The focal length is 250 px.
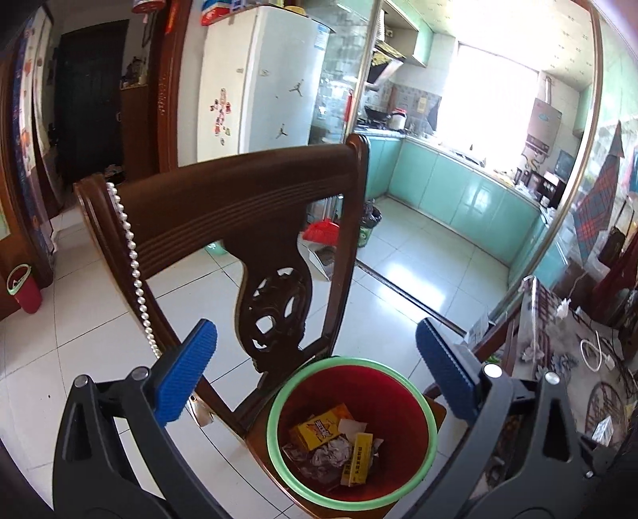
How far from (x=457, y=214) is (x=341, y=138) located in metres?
1.695

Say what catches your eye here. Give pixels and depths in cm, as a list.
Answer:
- chair (239, 208): 25.8 cm
- red bin (351, 431): 38.6 cm

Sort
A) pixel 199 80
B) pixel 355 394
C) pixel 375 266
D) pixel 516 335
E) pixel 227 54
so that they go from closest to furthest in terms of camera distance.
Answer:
pixel 355 394, pixel 516 335, pixel 227 54, pixel 199 80, pixel 375 266

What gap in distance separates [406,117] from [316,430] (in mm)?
3024

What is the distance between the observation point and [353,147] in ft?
1.272

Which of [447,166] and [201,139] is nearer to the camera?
[201,139]

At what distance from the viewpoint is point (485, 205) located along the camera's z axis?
2.067m

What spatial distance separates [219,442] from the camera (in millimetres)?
662

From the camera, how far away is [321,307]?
131.9 cm

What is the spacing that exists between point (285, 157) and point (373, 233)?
182.0 cm

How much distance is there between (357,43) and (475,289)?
76.17 inches

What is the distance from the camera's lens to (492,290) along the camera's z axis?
1.694m

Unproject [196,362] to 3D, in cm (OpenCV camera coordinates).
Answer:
(-4.9, 4.6, 8.4)

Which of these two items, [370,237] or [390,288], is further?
[370,237]

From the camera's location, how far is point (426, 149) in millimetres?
2282

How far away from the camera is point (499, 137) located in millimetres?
2007

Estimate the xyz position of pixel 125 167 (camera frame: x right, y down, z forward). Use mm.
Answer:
(-2012, -874, 1870)

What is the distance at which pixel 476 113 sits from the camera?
2095mm
